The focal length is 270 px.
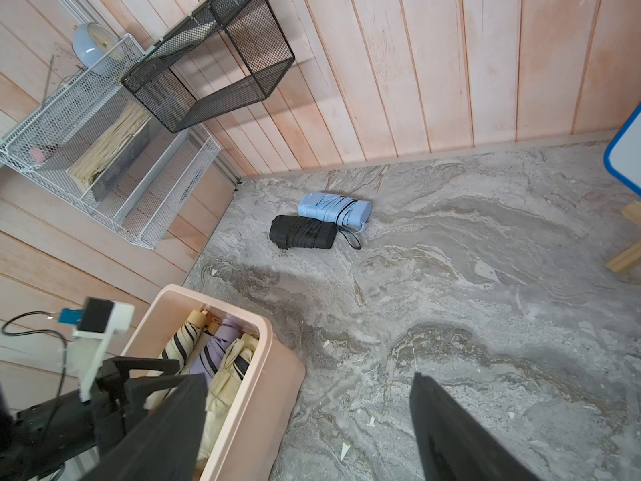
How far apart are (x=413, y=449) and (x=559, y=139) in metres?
0.48

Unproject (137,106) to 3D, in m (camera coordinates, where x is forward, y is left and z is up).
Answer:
(0.580, 0.410, 0.280)

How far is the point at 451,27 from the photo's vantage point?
40.2cm

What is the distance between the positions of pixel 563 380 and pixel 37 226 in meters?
0.91

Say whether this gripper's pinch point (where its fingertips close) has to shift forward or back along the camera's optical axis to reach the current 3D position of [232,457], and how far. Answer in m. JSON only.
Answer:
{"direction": "forward", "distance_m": 0.204}

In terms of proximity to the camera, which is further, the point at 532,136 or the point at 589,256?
the point at 532,136

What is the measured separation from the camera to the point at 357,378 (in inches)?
15.55

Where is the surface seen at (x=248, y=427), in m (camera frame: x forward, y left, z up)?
(0.318, 0.086, -0.206)

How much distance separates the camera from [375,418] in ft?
1.17

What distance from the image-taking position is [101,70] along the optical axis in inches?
21.23

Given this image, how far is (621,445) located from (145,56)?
838 mm

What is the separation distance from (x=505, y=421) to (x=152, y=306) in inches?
21.42

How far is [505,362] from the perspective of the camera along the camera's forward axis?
0.33 meters

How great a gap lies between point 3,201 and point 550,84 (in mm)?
990

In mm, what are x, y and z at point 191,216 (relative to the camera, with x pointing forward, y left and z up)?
(805, 395, 68)

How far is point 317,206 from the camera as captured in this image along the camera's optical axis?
22.51 inches

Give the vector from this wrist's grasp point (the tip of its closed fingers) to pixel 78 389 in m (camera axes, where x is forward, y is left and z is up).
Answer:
(0.166, 0.240, -0.091)

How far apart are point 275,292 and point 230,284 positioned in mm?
147

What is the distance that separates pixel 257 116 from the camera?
70.5 centimetres

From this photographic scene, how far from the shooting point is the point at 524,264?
37.1 centimetres

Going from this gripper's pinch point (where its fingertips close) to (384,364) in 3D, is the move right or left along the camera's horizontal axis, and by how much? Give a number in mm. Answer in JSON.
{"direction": "right", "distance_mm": 92}

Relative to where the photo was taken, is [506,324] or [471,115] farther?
[471,115]

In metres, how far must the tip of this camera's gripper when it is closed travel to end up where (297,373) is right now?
0.34

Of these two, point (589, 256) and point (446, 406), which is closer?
point (446, 406)

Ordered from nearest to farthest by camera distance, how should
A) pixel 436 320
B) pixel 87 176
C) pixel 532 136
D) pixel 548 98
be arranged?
1. pixel 436 320
2. pixel 548 98
3. pixel 532 136
4. pixel 87 176

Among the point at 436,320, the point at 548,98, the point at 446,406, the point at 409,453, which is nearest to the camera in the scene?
the point at 446,406

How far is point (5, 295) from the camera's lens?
518mm
